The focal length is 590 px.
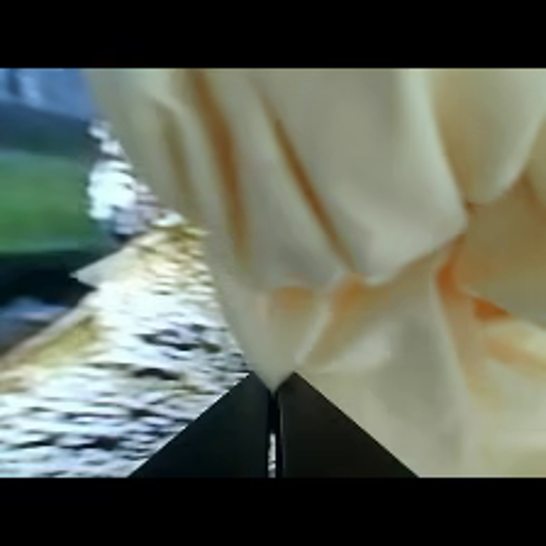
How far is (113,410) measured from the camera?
0.14 meters

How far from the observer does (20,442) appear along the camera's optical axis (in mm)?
125

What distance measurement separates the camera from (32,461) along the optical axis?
5.01 inches

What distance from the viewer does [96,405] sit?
134mm

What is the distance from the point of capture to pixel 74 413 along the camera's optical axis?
13.1 cm

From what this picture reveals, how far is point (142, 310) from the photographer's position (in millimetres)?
136

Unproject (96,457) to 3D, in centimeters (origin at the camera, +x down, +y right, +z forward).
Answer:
(4.1, -3.7, 13.6)

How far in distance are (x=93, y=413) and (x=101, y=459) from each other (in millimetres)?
12

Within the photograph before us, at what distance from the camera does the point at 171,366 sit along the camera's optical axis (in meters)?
0.14

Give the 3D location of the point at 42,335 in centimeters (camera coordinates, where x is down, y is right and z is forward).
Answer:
(1.1, -4.5, 12.3)

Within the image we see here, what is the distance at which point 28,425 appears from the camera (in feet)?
0.41

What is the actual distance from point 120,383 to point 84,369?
0.034 ft

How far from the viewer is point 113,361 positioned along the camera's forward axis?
0.14m

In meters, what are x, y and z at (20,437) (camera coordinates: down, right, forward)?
(0.033, -0.050, 0.125)
